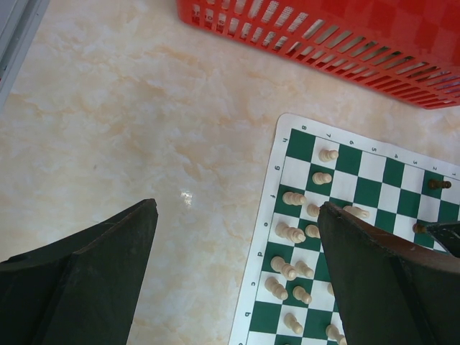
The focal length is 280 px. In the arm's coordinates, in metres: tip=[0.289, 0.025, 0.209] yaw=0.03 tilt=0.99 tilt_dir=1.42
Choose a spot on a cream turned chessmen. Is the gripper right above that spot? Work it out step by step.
Cream turned chessmen: pixel (278, 264)
Spot straight below the gripper: (196, 204)
Gap right in the picture: about 0.099 m
Gap up in the picture: about -0.073 m
Picture right, in the arm's axes = (cos(yaw), sin(yaw)) = (cos(0.03), sin(0.03)) = (1.000, 0.030)
Picture up, in the arm's axes = (-sin(yaw), cos(yaw)) = (-0.030, 1.000)
Move = gap right * picture right + gap up * picture up = 0.099 * (1.000, 0.030) + (-0.073) * (-0.030, 1.000) = (0.101, -0.070) m
Goal = tip + move = (0.289, 0.025) + (0.101, -0.070) = (0.390, -0.045) m
Distance to move = sqrt(0.101^2 + (-0.070)^2) = 0.123 m
Lined up (within 0.02 m)? 0.123 >= 0.02, so no
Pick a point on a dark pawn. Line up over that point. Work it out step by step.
Dark pawn: pixel (433, 185)
Spot straight below the gripper: (196, 204)
Gap right in the picture: about 0.346 m
Gap up in the picture: about 0.025 m
Picture right, in the arm's axes = (cos(yaw), sin(yaw)) = (cos(0.03), sin(0.03)) = (1.000, 0.030)
Picture up, in the arm's axes = (-sin(yaw), cos(yaw)) = (-0.030, 1.000)
Move = gap right * picture right + gap up * picture up = 0.346 * (1.000, 0.030) + 0.025 * (-0.030, 1.000) = (0.345, 0.035) m
Goal = tip + move = (0.289, 0.025) + (0.345, 0.035) = (0.634, 0.060) m
Distance to move = sqrt(0.345^2 + 0.035^2) = 0.347 m
Lined up already (within 0.02 m)? 0.347 >= 0.02, so no
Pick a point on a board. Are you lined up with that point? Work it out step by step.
Board: pixel (381, 177)
Spot straight below the gripper: (196, 204)
Gap right in the picture: about 0.259 m
Gap up in the picture: about 0.034 m
Picture right, in the arm's axes = (cos(yaw), sin(yaw)) = (cos(0.03), sin(0.03)) = (1.000, 0.030)
Picture up, in the arm's axes = (-sin(yaw), cos(yaw)) = (-0.030, 1.000)
Move = gap right * picture right + gap up * picture up = 0.259 * (1.000, 0.030) + 0.034 * (-0.030, 1.000) = (0.258, 0.042) m
Goal = tip + move = (0.289, 0.025) + (0.258, 0.042) = (0.547, 0.067) m
Distance to move = sqrt(0.258^2 + 0.042^2) = 0.261 m
Lined up (within 0.02 m)? 0.261 >= 0.02, so no
